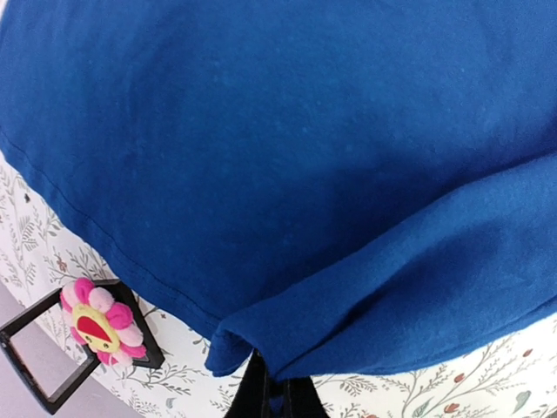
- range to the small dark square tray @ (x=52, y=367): 0.187 metres
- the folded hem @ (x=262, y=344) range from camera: 0.082 metres
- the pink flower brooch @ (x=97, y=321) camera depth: 0.153 metres
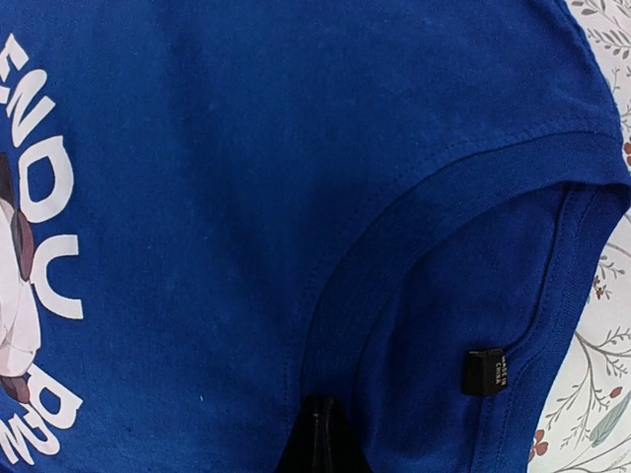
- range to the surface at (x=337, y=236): 0.088 metres
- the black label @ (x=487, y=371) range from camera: 0.085 metres
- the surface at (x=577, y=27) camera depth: 0.082 metres
